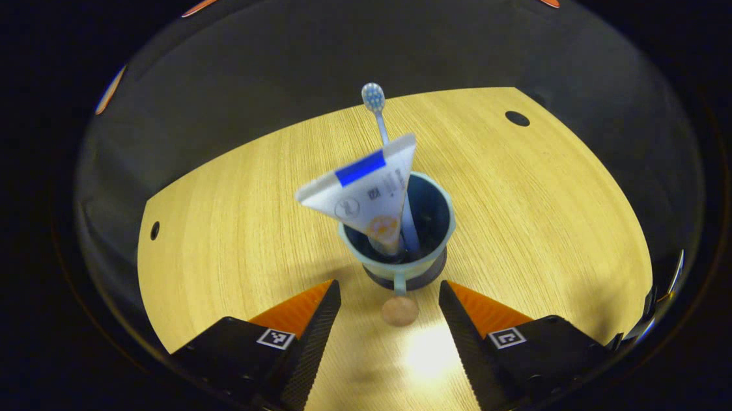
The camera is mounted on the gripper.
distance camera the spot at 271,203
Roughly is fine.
Maybe 31 centimeters.
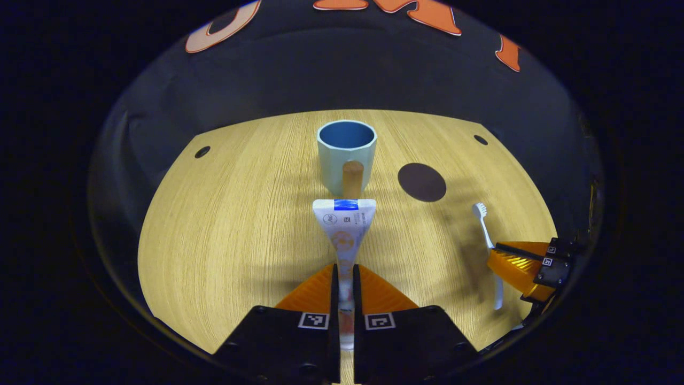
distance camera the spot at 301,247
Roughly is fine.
Maybe 24 centimeters.
